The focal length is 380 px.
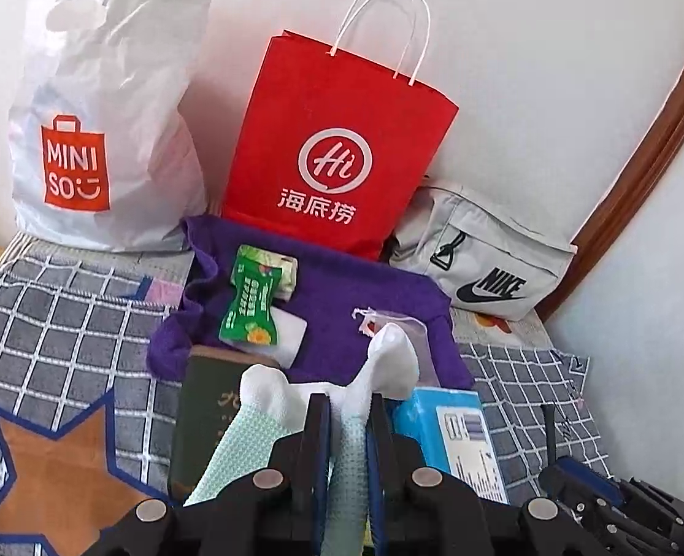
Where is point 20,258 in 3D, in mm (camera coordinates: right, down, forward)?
(-370, -33, 318)

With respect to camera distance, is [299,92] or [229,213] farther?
[229,213]

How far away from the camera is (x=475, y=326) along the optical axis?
1.906 feet

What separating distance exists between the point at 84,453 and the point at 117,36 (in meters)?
0.34

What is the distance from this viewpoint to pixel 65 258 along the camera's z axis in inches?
13.77

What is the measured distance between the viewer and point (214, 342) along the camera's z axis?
0.35 m

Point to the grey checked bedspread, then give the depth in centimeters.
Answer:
(42, 337), 28.0 centimeters

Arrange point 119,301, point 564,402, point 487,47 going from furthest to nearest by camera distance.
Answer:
point 564,402 > point 487,47 > point 119,301

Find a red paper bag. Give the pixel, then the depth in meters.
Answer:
(343,153), 0.417 meters

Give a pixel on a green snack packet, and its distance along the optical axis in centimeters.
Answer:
(251, 305), 37.2 centimeters

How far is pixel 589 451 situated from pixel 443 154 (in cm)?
53.3

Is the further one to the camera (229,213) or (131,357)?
(229,213)

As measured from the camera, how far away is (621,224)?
0.64m

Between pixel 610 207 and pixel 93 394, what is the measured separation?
91.3 centimetres

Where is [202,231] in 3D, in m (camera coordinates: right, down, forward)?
(-0.161, -0.056, 0.416)

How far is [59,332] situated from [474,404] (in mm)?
433

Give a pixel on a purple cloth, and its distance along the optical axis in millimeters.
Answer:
[345, 310], 475 millimeters

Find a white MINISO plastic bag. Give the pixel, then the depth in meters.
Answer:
(103,127), 0.265 meters

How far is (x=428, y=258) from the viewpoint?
54.4 centimetres

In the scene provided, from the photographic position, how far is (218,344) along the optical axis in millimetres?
347

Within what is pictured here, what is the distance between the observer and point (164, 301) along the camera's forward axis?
37.9 cm

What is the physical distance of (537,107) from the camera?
52.2cm
